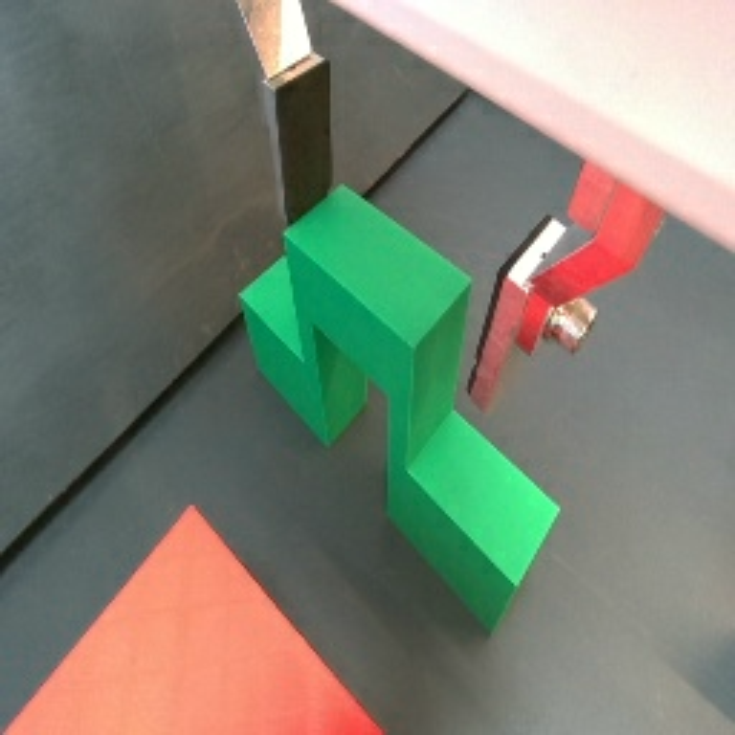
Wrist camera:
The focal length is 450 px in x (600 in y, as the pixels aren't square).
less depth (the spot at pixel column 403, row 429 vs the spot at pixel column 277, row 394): the spot at pixel column 403, row 429
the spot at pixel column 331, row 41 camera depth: 12.4 in
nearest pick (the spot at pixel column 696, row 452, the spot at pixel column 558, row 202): the spot at pixel column 696, row 452
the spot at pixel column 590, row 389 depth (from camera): 9.7 in
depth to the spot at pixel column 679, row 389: 9.6 in
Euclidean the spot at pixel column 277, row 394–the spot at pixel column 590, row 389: 6.8 in
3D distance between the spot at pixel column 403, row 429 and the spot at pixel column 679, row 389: 7.0 in
